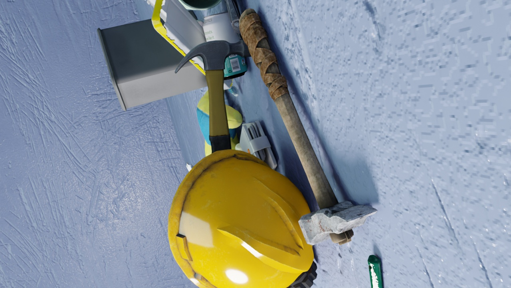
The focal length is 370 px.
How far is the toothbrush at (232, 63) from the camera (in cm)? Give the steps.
Opposite edges: (206, 16), (237, 95)
Actual size across the view ≈ 17.1 cm
Size in the image = √((237 − 206)² + (95 − 16)²) = 85 px
Distance from the camera = focal length × actual size / size in the image = 370 × 17.1 / 85 = 74.4 cm
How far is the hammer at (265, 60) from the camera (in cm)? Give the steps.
Opposite edges: (238, 20), (360, 225)
Actual size across the view ≈ 29.1 cm
Size in the image = √((360 − 238)² + (225 − 20)²) = 239 px
Distance from the camera = focal length × actual size / size in the image = 370 × 29.1 / 239 = 45.1 cm
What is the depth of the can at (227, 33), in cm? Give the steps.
Opposite edges: (211, 15), (240, 76)
Actual size across the view ≈ 11.0 cm
Size in the image = √((240 − 211)² + (76 − 15)²) = 68 px
Distance from the camera = focal length × actual size / size in the image = 370 × 11.0 / 68 = 59.9 cm
